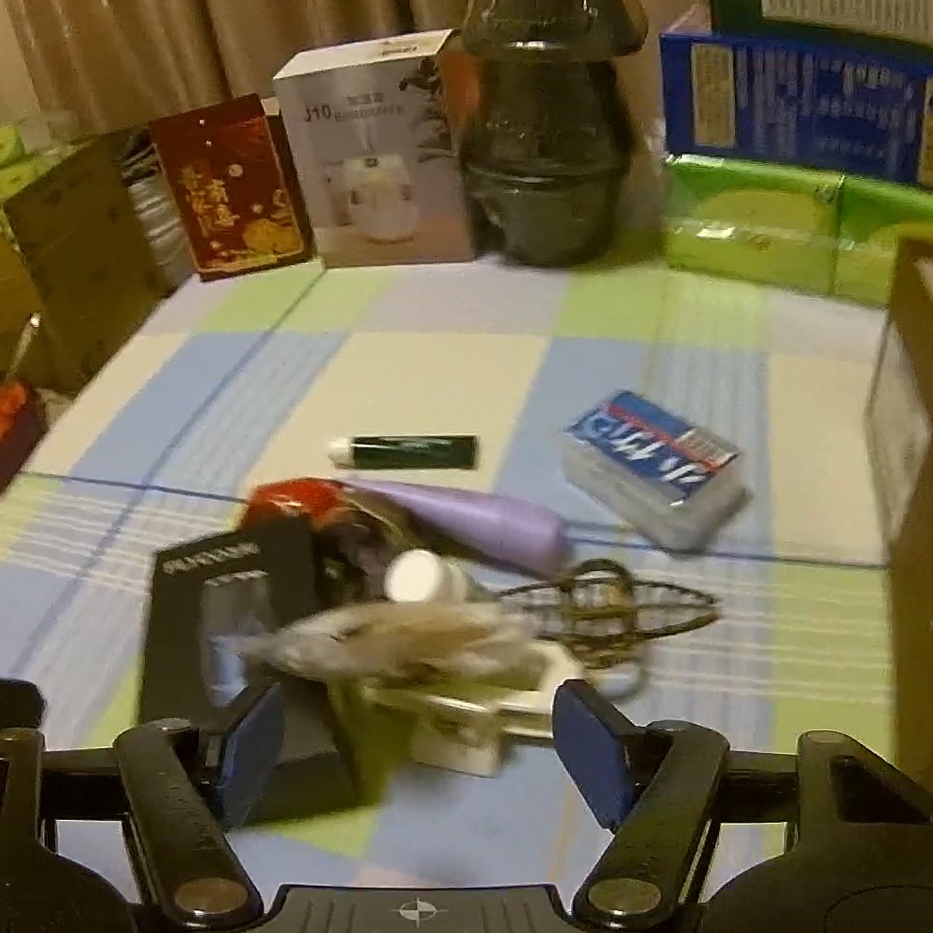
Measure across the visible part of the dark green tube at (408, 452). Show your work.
True size ≈ 8.2 cm
Endpoints: (328, 452), (480, 452)
Apparent size = 480 − 328 = 152 px
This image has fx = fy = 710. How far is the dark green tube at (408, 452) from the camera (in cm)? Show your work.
Depth = focal length × true size ÷ apparent size = 710 × 8.2 ÷ 152 = 38.3 cm
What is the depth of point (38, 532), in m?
0.406
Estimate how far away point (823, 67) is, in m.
0.319
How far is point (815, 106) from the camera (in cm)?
34.1
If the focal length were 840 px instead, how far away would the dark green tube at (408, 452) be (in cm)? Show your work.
Depth = focal length × true size ÷ apparent size = 840 × 8.2 ÷ 152 = 45.3 cm
